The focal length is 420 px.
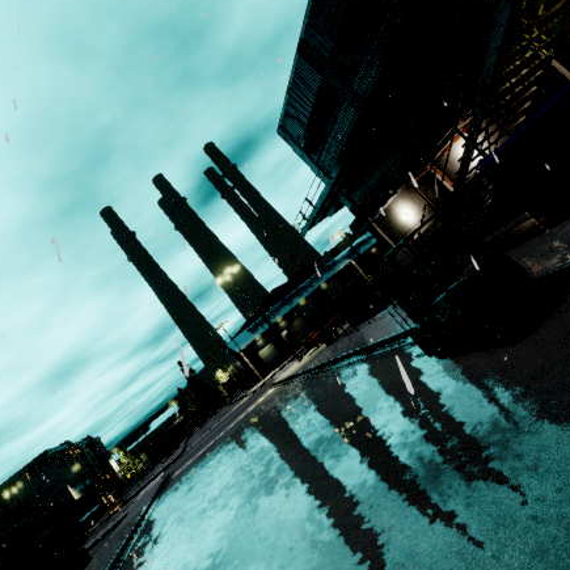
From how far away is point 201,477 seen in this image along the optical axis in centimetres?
1968

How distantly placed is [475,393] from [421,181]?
20.8m

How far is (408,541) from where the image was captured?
4.23 m

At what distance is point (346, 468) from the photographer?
23.3 feet

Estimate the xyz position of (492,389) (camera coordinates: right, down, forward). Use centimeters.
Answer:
(267, 135, 578)

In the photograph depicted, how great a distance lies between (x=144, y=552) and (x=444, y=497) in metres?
12.9

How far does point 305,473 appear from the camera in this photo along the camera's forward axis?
27.8ft

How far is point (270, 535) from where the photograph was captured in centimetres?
697

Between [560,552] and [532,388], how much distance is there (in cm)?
238

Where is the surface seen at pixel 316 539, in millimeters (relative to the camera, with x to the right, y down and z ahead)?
(383, 3287, 5676)

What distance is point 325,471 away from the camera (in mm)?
7757

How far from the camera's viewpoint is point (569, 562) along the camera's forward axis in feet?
9.41

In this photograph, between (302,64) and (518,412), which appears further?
(302,64)

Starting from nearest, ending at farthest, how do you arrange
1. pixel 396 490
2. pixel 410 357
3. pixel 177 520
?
pixel 396 490, pixel 410 357, pixel 177 520

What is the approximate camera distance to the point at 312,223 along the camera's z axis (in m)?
33.6

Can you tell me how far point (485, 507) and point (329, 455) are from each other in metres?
4.80

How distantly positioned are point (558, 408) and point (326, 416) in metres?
7.75

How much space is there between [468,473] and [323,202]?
24778mm

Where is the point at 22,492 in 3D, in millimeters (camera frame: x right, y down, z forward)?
(-48505, 38030, 75717)

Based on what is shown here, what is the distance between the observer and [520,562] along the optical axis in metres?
3.12

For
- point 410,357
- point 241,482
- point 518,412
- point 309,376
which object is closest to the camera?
point 518,412

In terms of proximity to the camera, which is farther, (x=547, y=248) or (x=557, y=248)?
(x=547, y=248)

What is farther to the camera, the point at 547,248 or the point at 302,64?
the point at 302,64
